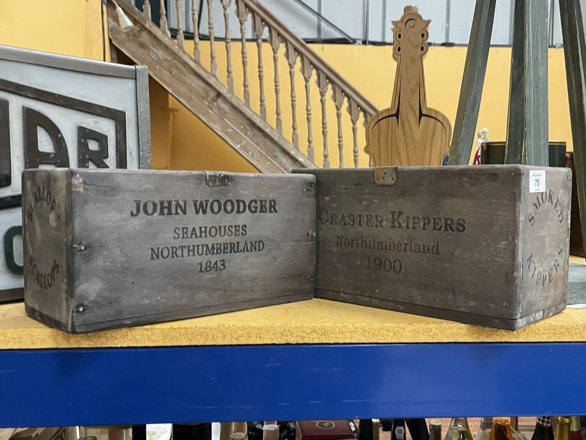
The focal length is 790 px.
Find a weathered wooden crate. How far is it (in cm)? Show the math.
Position in the image: (163, 243)
Endpoints: (24, 253), (313, 236)
Span in pixels = √((313 - 24)² + (253 - 236)²) = 289 px
Physical span ≈ 40.9 cm
Depth = focal length · physical span / span in pixels = 790 · 40.9 / 289 = 111.8 cm
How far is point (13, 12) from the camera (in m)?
1.844
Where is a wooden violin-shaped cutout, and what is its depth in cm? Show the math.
Position in the image: (409, 105)
Endpoints: (406, 164), (411, 6)
Span in pixels = √((411 - 406)² + (164 - 6)²) = 158 px
Physical span ≈ 26.7 cm
Depth = focal length · physical span / span in pixels = 790 · 26.7 / 158 = 133.5 cm
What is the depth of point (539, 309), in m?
1.140
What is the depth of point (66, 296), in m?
1.066
